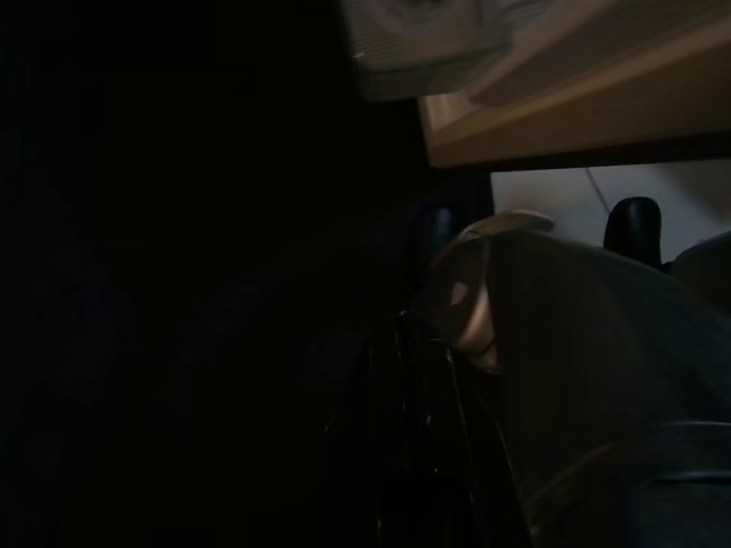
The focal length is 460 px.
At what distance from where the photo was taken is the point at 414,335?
0.305ft

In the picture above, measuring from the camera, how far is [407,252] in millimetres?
595

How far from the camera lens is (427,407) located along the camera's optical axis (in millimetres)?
77

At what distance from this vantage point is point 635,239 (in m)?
0.58

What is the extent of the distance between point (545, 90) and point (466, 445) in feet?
0.61

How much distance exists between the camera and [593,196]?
61.3 cm

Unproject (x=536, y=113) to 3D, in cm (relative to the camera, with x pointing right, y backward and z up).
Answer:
(8.3, -22.2, 7.8)

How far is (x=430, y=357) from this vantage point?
0.282ft

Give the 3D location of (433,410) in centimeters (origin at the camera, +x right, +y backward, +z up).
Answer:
(1.1, -7.7, -2.3)

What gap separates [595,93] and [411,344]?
0.14 meters

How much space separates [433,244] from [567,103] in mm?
398

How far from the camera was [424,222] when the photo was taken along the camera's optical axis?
0.59 metres

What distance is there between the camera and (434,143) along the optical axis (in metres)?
0.46

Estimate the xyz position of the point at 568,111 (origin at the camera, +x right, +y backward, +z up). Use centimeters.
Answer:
(8.8, -19.7, 7.1)

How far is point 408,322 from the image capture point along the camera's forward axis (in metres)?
0.10
